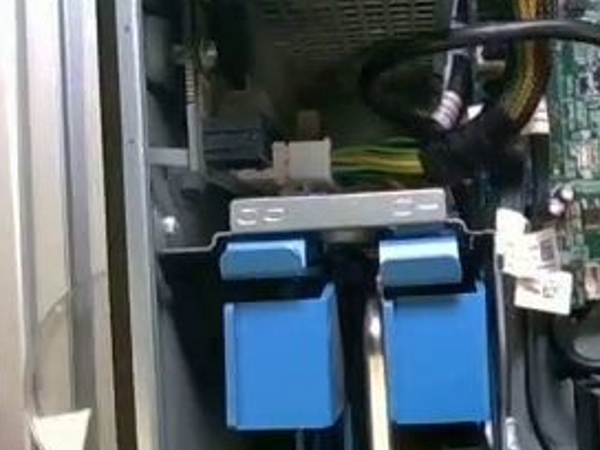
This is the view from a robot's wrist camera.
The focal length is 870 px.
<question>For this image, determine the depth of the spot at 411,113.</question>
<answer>about 312 millimeters</answer>
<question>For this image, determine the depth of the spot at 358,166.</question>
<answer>about 242 millimeters</answer>
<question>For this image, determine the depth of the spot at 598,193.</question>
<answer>about 306 millimeters</answer>
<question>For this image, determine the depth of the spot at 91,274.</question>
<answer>about 358 millimeters</answer>
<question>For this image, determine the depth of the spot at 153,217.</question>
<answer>about 177 millimeters</answer>
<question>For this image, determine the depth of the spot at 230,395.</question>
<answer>about 178 millimeters</answer>
